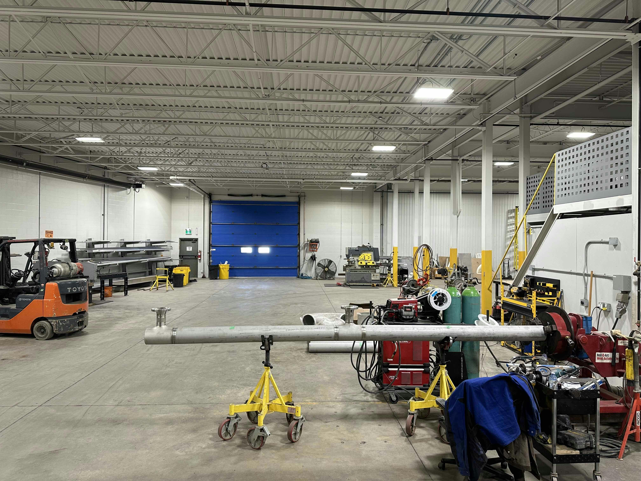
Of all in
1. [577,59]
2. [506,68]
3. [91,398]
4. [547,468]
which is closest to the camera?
[547,468]

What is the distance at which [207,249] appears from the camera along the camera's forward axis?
70.3 feet

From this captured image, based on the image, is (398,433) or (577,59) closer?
(398,433)

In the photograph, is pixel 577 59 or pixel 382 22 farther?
pixel 577 59

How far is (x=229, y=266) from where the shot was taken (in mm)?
21094

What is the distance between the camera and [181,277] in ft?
55.2

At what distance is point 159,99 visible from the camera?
380 inches

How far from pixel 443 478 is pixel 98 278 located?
1252cm

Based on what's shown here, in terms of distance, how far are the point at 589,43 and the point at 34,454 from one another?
9255 millimetres

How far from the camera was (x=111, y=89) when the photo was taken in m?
8.90

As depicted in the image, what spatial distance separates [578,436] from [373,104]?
719 cm

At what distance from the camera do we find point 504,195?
21.8m

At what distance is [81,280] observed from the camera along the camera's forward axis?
784cm

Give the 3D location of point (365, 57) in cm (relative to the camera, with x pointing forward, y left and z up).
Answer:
(758, -91, 371)

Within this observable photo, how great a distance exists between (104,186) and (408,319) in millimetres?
15890

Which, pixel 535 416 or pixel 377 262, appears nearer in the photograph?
pixel 535 416

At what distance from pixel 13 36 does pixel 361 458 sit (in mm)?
8955

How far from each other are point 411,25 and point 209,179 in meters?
14.8

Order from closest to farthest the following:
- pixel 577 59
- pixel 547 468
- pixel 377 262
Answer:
pixel 547 468, pixel 577 59, pixel 377 262

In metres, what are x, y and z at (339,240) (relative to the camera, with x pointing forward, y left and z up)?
(21.83, -1.09, 0.00)

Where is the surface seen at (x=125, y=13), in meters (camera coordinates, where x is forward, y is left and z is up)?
(4.85, 2.54, 2.95)

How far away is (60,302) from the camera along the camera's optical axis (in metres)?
7.39

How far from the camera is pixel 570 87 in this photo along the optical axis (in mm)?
9289
